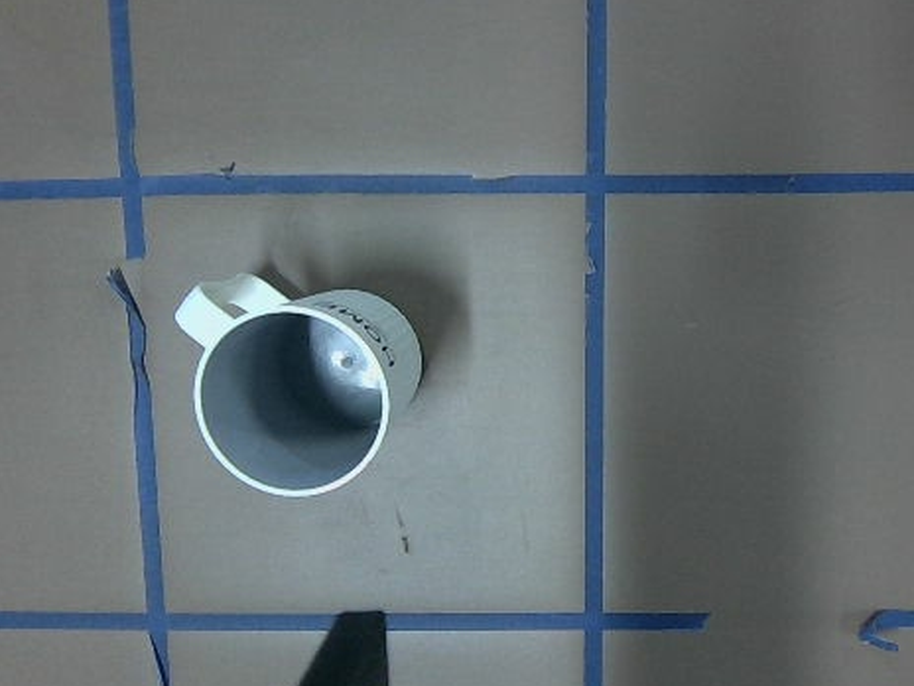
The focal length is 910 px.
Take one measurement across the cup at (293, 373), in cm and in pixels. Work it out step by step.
Real size ≈ 8.6 cm
Endpoints: (276, 493), (305, 298)
Size in pixels = √((305 − 276)² + (493 − 298)²) = 197 px
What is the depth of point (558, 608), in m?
0.503
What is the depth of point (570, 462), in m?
0.493
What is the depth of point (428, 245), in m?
0.477
